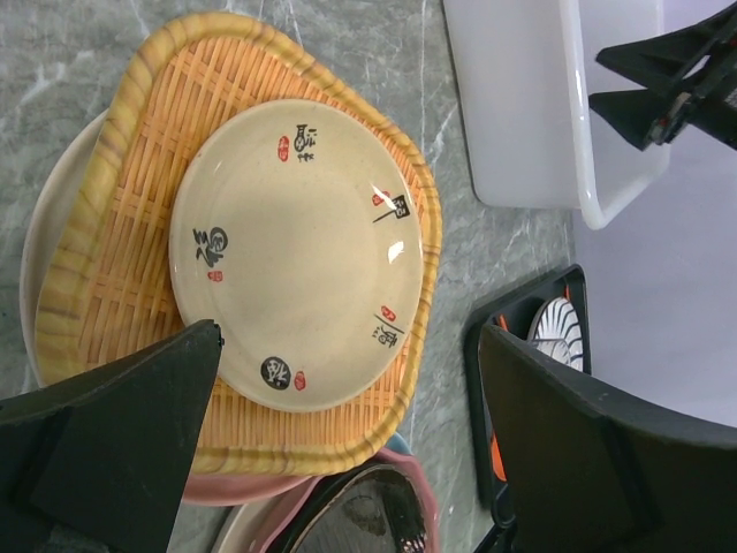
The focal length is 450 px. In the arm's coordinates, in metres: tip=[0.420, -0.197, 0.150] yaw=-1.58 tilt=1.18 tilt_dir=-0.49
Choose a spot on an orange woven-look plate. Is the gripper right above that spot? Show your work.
Orange woven-look plate: pixel (209, 66)
Where the gripper would land: (229, 327)
Error right in the image ≈ -0.019 m
Error up in the image ≈ 0.111 m
Image right, in the arm's axes = (cos(yaw), sin(yaw)) = (cos(-1.58), sin(-1.58)) = (-0.009, -1.000)
Image up, in the arm's axes = (-sin(yaw), cos(yaw)) = (1.000, -0.009)
Move = error right · image right + error up · image up = -0.019 · (-0.009, -1.000) + 0.111 · (1.000, -0.009) = (0.111, 0.018) m
Target = tip + move = (0.420, -0.197) + (0.111, 0.018) = (0.531, -0.179) m
Distance to move = √(0.111² + 0.018²) = 0.112 m
Lined up (within 0.02 m)? 0.112 ≥ 0.02, so no
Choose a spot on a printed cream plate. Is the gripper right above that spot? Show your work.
Printed cream plate: pixel (295, 248)
Where the gripper would land: (229, 327)
Error right in the image ≈ 0.033 m
Error up in the image ≈ 0.039 m
Image right, in the arm's axes = (cos(yaw), sin(yaw)) = (cos(-1.58), sin(-1.58)) = (-0.009, -1.000)
Image up, in the arm's axes = (-sin(yaw), cos(yaw)) = (1.000, -0.009)
Move = error right · image right + error up · image up = 0.033 · (-0.009, -1.000) + 0.039 · (1.000, -0.009) = (0.039, -0.033) m
Target = tip + move = (0.420, -0.197) + (0.039, -0.033) = (0.459, -0.230) m
Distance to move = √(0.039² + (-0.033)²) = 0.051 m
Lined up (within 0.02 m)? 0.051 ≥ 0.02, so no
